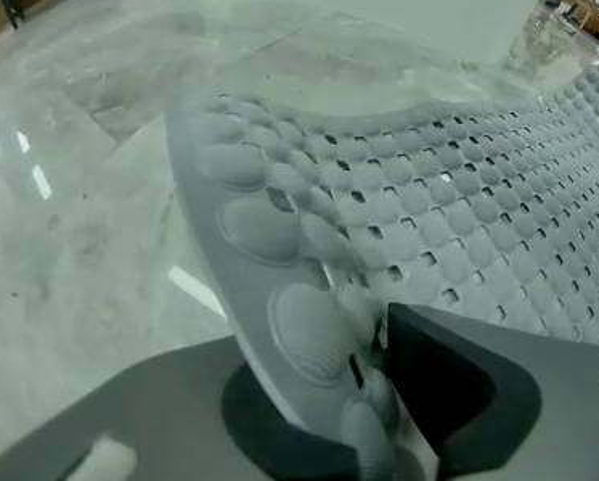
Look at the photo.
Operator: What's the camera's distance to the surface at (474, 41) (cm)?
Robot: ~22.3 cm
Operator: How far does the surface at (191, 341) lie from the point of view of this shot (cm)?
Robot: ~14.0 cm
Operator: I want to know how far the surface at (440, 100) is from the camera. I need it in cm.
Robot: ~20.4 cm
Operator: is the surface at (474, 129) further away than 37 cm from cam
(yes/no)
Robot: no
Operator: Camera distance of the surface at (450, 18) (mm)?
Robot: ~217 mm
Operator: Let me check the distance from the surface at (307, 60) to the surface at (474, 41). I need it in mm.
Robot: ~271 mm
